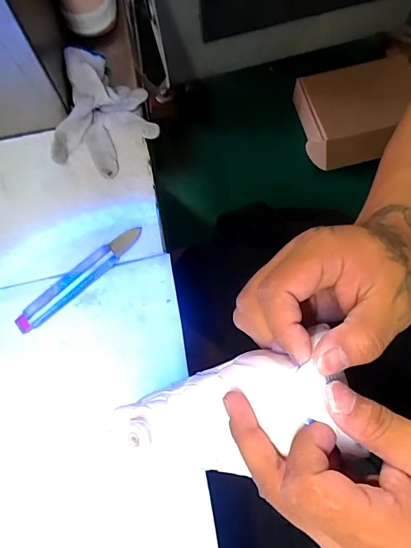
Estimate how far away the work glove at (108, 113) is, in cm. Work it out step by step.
Opposite edges: (103, 56), (103, 176)
Real size across the view ≈ 14.9 cm
Size in pixels = 176 - 56 = 120 px
Focal length ≈ 400 px
Depth = focal length × real size / size in pixels = 400 × 14.9 / 120 = 49.7 cm
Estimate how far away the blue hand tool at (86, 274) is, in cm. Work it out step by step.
Opposite edges: (18, 328), (141, 228)
Real size across the view ≈ 17.5 cm
Size in pixels = √((141 - 18)² + (328 - 228)²) = 159 px
Depth = focal length × real size / size in pixels = 400 × 17.5 / 159 = 44.0 cm
